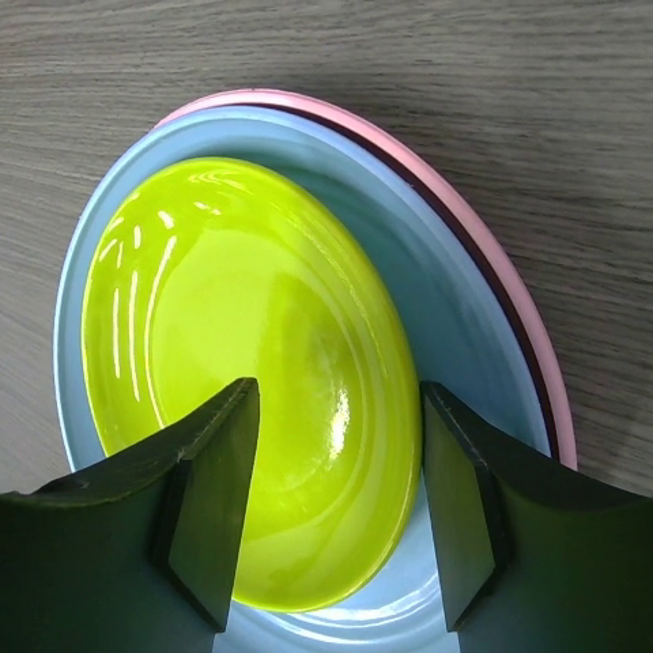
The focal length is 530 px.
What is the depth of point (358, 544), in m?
0.154
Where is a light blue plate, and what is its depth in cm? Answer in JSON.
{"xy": [460, 333], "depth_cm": 12.6}
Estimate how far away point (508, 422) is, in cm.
12.1
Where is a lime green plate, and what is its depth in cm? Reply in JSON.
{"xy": [225, 278], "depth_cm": 17.1}
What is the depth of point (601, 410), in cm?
13.4
